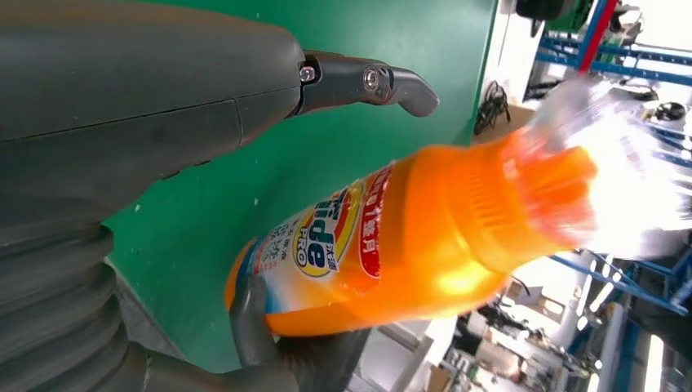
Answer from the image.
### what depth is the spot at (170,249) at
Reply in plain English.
Around 30.4cm.

